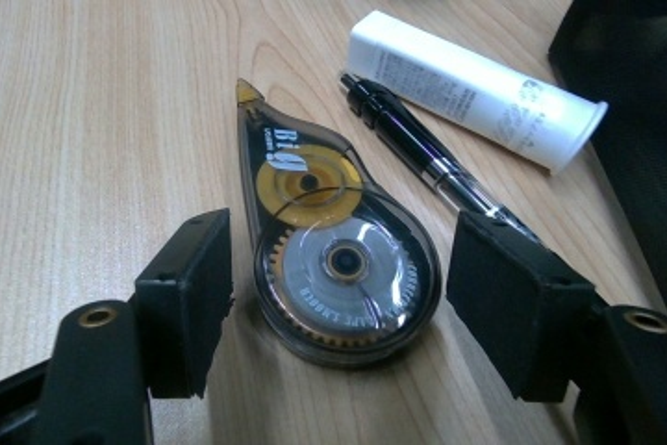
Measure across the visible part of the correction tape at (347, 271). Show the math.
Real size ≈ 4.4 cm
Opposite edges: (250, 229), (406, 209)
Apparent size = √((406 - 250)² + (229 - 209)²) = 157 px
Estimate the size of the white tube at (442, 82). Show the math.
Real size ≈ 8.7 cm
Opposite edges: (350, 45), (585, 140)
Apparent size = √((585 - 350)² + (140 - 45)²) = 253 px
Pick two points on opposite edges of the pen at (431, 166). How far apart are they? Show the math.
Real size ≈ 1.3 cm
Opposite edges: (421, 178), (448, 150)
Apparent size = √((448 - 421)² + (178 - 150)²) = 39 px
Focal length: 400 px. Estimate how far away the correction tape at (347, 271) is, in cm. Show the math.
Distance = focal length × real size / apparent size = 400 × 4.4 / 157 = 11.2 cm
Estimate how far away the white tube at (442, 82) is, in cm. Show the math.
Distance = focal length × real size / apparent size = 400 × 8.7 / 253 = 13.8 cm
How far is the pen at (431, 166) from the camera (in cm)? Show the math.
Distance = focal length × real size / apparent size = 400 × 1.3 / 39 = 13.3 cm
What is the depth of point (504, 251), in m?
0.076
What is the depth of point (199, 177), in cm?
13.3
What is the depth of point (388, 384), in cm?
10.3
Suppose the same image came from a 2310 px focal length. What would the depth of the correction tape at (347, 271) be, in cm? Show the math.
Distance = focal length × real size / apparent size = 2310 × 4.4 / 157 = 64.7 cm
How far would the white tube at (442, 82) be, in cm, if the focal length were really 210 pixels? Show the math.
Distance = focal length × real size / apparent size = 210 × 8.7 / 253 = 7.2 cm
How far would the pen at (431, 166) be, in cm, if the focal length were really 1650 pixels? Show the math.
Distance = focal length × real size / apparent size = 1650 × 1.3 / 39 = 55.0 cm
